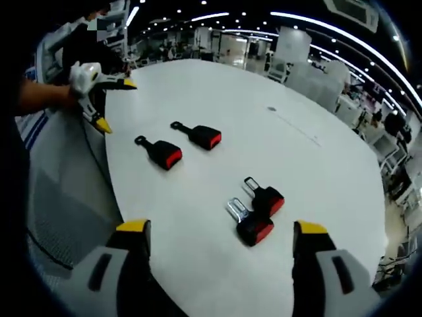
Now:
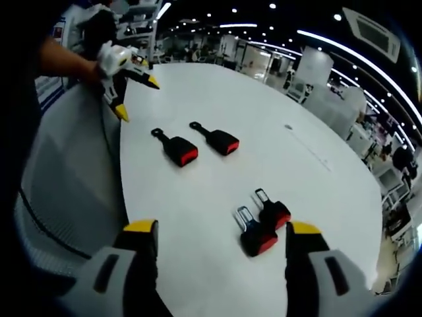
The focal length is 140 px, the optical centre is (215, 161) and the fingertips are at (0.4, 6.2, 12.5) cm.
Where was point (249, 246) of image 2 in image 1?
[246, 236]
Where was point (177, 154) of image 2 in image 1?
[162, 158]
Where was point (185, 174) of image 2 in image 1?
[172, 176]
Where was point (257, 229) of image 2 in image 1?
[251, 218]
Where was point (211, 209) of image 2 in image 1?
[202, 207]
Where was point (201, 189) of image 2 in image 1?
[190, 188]
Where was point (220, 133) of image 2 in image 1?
[201, 128]
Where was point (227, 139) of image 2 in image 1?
[209, 133]
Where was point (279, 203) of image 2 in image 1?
[270, 188]
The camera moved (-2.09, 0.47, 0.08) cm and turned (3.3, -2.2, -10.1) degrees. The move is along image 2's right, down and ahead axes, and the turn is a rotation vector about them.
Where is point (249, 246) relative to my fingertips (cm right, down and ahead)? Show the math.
Same point in image 1: (246, 236)
Lens distortion: too large to triangulate
Estimated depth ~ 17.8 cm
Right of the camera ~ 5.2 cm
Down from the camera ~ 12.8 cm
Offset = (right, down, depth) - fingertips = (5.2, 12.8, 17.8) - (0.4, 6.2, 12.5) = (4.8, 6.6, 5.3) cm
Would the fingertips close on that exact spot? no
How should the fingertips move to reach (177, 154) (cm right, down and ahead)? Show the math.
Same point in image 1: (162, 158)
Lens distortion: small
Without the rotation = (162, 158) rotated by (-3.3, 2.2, 10.1) degrees = (169, 157)
Parallax in x = 169 - 177 = -8 px, too small to triangulate
Estimated depth ~ 26.4 cm
Right of the camera ~ -7.4 cm
Down from the camera ~ -1.2 cm
Offset = (right, down, depth) - fingertips = (-7.4, -1.2, 26.4) - (0.4, 6.2, 12.5) = (-7.8, -7.4, 13.9) cm
Would the fingertips close on that exact spot? no
